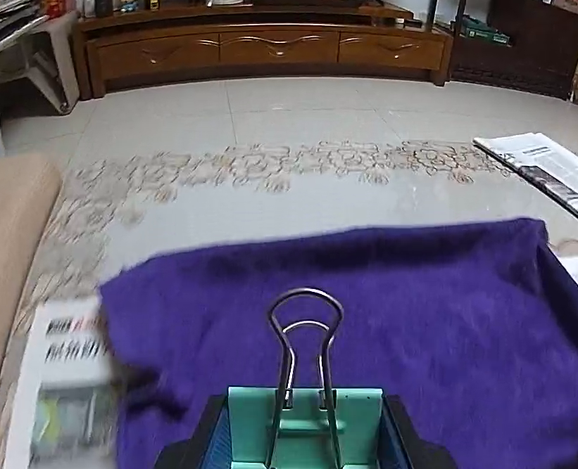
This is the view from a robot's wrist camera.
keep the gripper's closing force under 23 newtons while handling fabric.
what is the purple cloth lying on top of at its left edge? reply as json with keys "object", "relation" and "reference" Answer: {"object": "purple cloth", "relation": "on", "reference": "printed paper"}
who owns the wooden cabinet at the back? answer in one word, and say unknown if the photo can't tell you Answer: unknown
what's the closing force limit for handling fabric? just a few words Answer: under 23 newtons
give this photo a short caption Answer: gripper view over a living room table
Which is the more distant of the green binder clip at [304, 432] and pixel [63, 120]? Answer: pixel [63, 120]
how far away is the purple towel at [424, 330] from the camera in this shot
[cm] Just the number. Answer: 29
